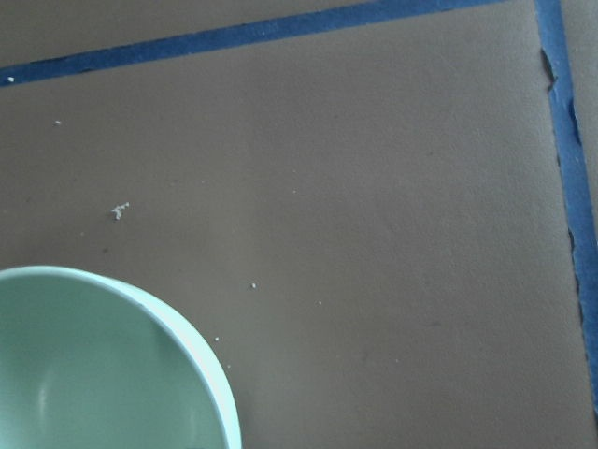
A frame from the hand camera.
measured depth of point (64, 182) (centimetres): 20.8
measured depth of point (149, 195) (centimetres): 20.2
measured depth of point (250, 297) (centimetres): 19.3
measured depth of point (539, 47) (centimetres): 18.2
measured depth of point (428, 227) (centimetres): 18.5
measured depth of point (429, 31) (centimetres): 18.9
